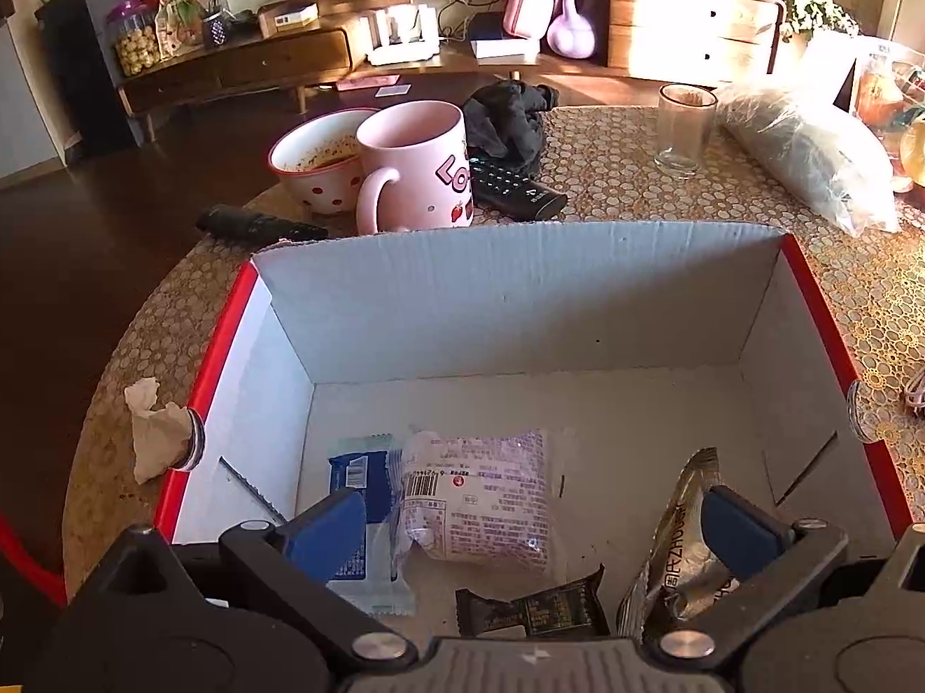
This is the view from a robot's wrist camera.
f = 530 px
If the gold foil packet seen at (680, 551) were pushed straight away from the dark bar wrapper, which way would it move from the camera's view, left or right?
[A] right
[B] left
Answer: A
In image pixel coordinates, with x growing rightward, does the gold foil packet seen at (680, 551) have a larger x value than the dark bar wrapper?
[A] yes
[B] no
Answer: A
